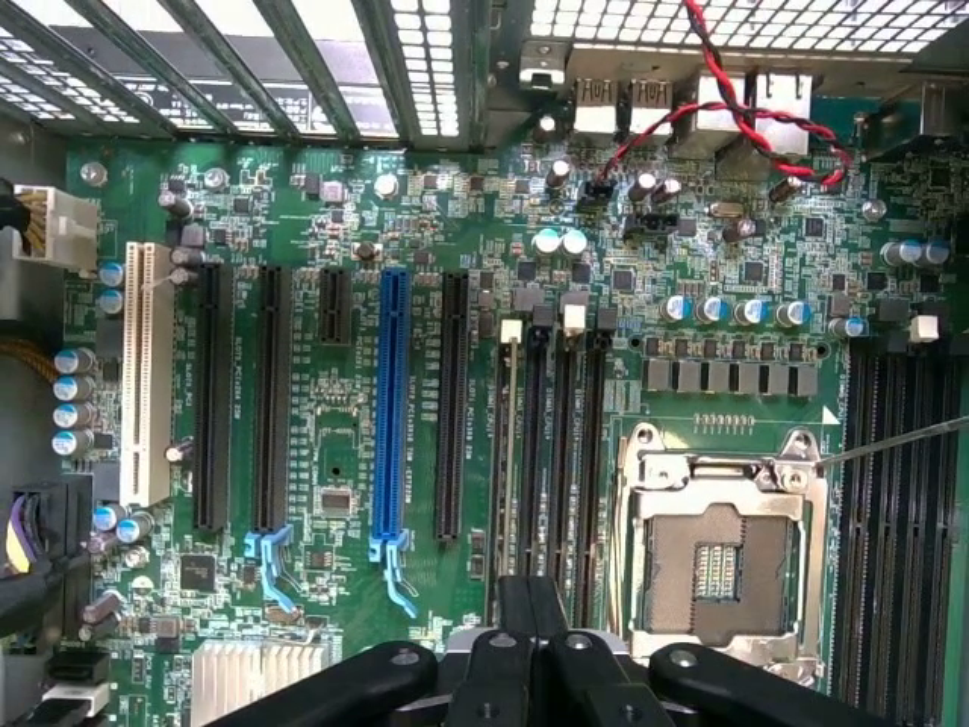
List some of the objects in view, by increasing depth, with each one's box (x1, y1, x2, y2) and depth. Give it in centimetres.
1. white PCI slot: [120, 242, 174, 507], 19.1 cm
2. black PCIe slot: [516, 326, 551, 574], 19.5 cm
3. blue silver capacitor: [53, 347, 95, 374], 19.7 cm
4. blue silver capacitor: [98, 262, 124, 288], 19.7 cm
5. blue silver capacitor: [97, 289, 124, 315], 19.8 cm
6. black RAM slot: [318, 268, 353, 345], 19.8 cm
7. black PCIe slot: [192, 264, 233, 532], 19.9 cm
8. black PCIe slot: [253, 267, 292, 532], 19.9 cm
9. blue PCIe slot: [368, 268, 416, 618], 19.9 cm
10. blue silver capacitor: [115, 512, 154, 544], 19.9 cm
11. black PCIe slot: [435, 273, 469, 541], 19.9 cm
12. blue silver capacitor: [92, 503, 127, 532], 20.0 cm
13. blue silver capacitor: [880, 239, 922, 267], 20.1 cm
14. silver heatsink: [191, 641, 332, 727], 20.5 cm
15. black PCIe slot: [547, 332, 580, 594], 20.7 cm
16. black PCIe slot: [572, 332, 612, 627], 20.8 cm
17. black PCIe slot: [486, 345, 512, 622], 20.8 cm
18. green motherboard: [67, 142, 969, 727], 21.0 cm
19. black RAM slot: [833, 344, 961, 724], 21.1 cm

